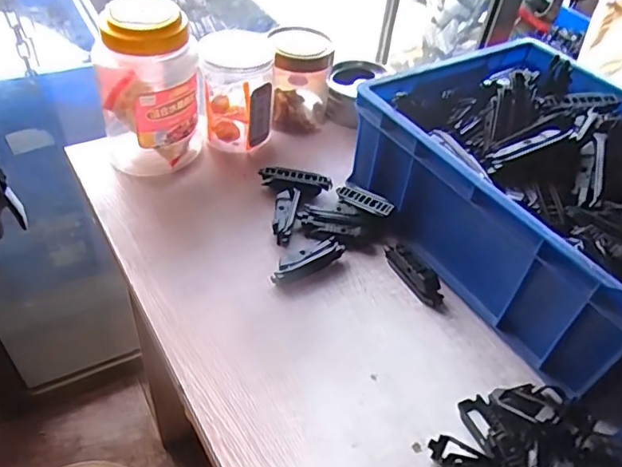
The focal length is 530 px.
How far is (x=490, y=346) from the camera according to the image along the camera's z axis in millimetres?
476

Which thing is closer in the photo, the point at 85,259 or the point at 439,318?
the point at 439,318

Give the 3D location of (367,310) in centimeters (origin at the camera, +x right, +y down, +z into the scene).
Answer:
(5.2, 7.2, 50.0)

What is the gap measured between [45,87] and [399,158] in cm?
83.7

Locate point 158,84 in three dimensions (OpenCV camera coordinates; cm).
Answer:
(-15.5, -15.1, 53.9)

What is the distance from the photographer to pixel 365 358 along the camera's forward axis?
1.506ft

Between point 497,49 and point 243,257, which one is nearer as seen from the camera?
point 243,257

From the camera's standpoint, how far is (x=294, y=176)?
1.931 feet

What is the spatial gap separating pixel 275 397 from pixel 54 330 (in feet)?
3.39

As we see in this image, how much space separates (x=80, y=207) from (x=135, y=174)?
50.6cm

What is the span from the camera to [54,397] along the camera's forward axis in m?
1.21

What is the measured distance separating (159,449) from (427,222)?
2.992 ft

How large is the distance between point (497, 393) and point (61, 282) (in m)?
1.34

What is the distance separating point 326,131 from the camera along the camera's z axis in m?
0.69

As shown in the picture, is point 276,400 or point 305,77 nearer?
point 276,400

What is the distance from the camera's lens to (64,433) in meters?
1.14

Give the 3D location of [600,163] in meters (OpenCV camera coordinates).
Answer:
(0.253, -0.061, 0.485)

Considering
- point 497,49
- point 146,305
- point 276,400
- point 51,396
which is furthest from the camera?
point 51,396

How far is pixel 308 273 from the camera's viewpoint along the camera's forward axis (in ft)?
1.72

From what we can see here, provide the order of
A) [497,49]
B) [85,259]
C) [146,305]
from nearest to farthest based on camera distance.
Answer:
[146,305] → [497,49] → [85,259]

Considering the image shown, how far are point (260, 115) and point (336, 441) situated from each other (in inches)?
14.86

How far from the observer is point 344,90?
2.349 ft

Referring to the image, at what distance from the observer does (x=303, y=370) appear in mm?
447
